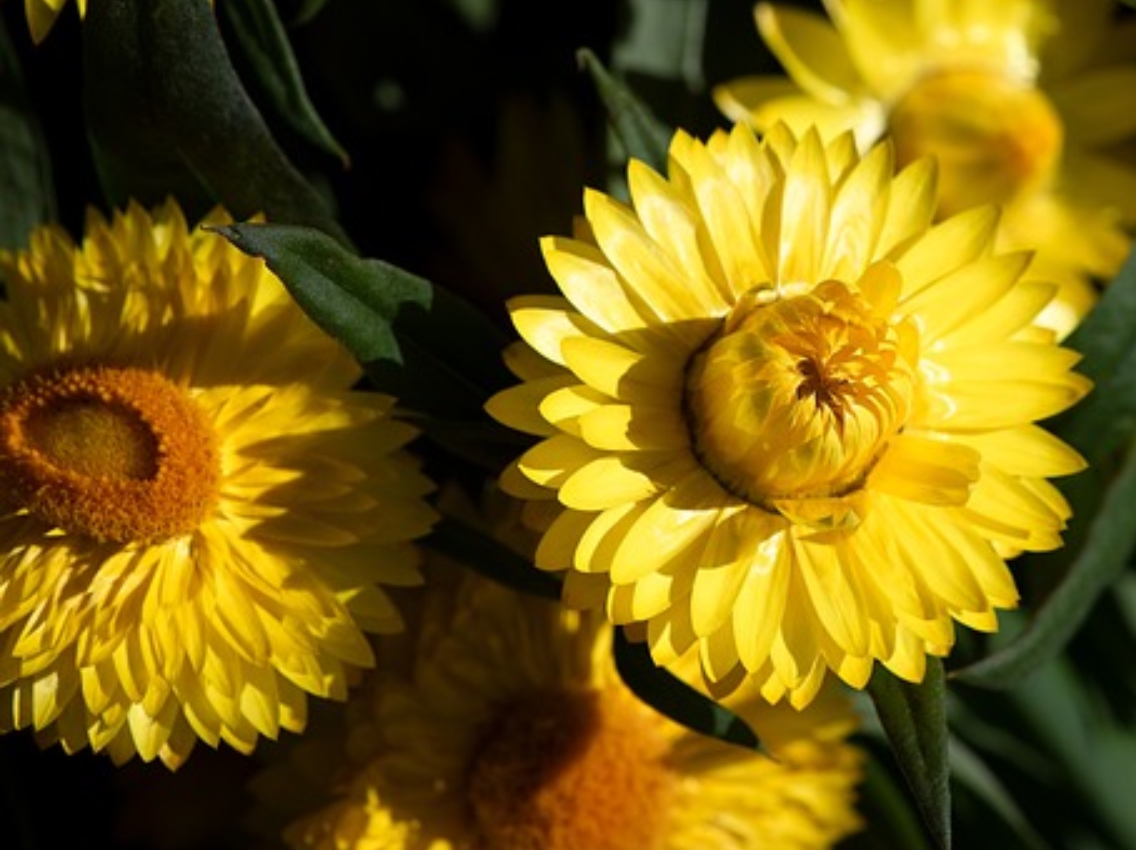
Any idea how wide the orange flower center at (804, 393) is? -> About 2.7 cm.
